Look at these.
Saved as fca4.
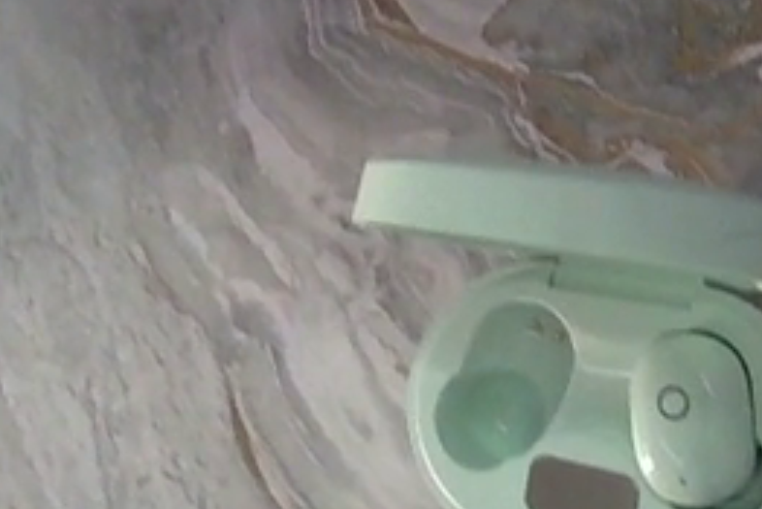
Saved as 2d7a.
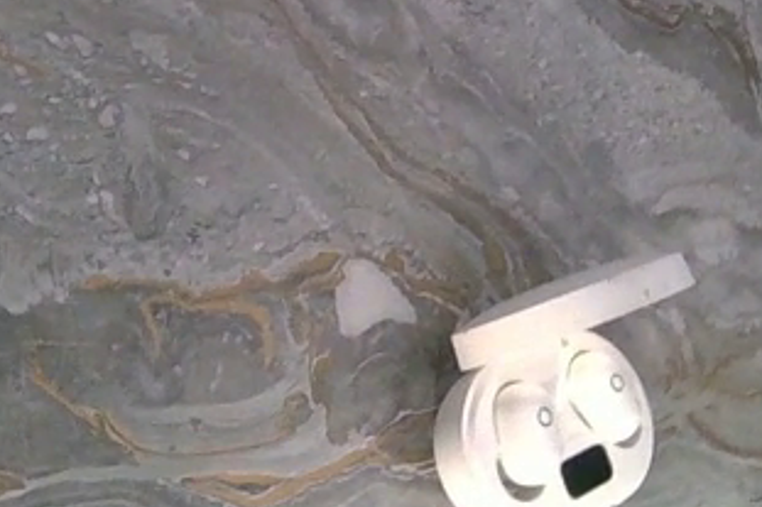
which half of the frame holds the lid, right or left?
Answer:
right
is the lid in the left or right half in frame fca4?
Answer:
right
